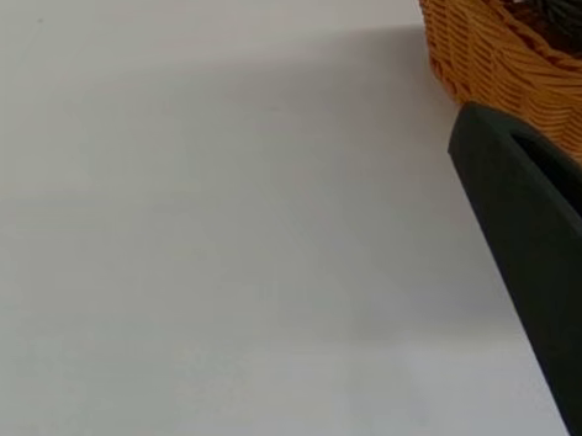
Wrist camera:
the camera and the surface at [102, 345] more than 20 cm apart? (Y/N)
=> Y
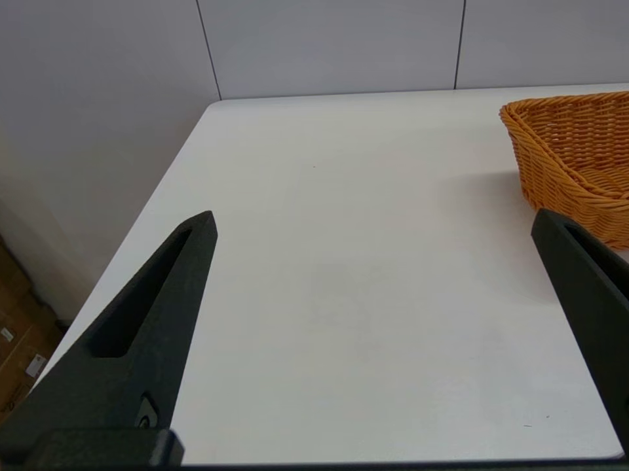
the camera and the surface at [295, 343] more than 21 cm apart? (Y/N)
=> Y
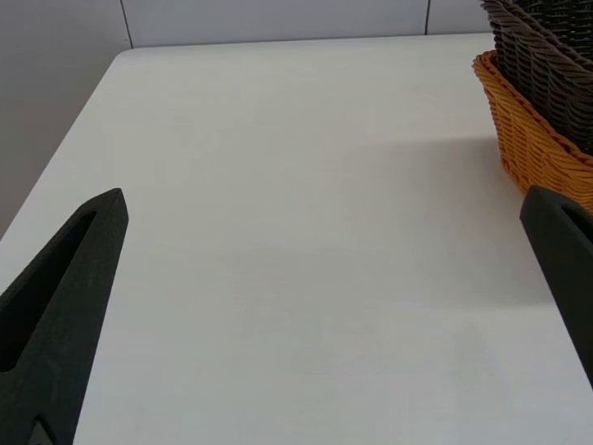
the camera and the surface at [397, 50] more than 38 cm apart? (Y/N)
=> Y
